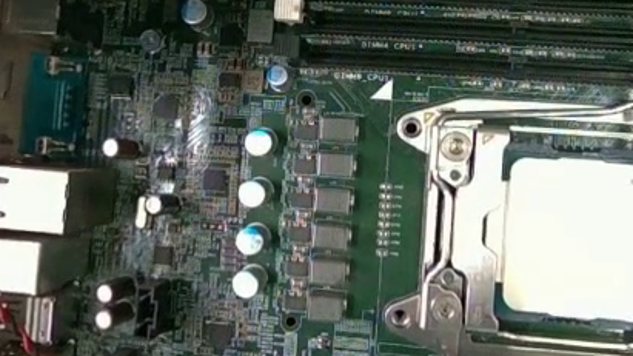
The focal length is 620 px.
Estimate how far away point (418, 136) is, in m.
0.18
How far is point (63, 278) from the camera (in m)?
0.18
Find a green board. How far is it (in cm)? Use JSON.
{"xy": [358, 208], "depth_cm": 18.2}
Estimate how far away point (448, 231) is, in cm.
17.4
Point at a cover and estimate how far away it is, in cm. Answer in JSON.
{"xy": [448, 221], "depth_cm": 17.4}
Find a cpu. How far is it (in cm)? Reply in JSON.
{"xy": [576, 235], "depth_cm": 16.8}
